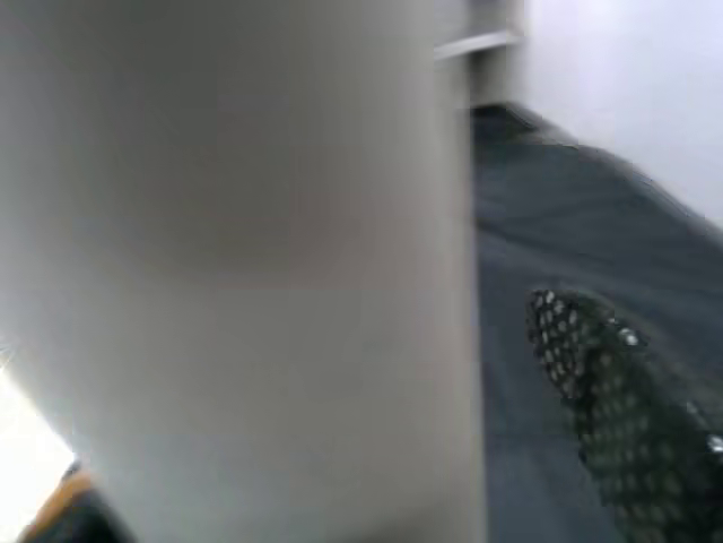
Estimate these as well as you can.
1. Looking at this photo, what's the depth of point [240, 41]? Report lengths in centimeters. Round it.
3 cm.
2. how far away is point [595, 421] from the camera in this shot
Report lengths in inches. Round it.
3 in.
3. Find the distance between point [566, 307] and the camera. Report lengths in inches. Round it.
3 in.
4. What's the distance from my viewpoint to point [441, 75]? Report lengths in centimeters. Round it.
4 cm.
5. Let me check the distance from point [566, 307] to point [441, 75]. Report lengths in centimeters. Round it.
5 cm.
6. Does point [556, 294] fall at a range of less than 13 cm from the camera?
Yes.
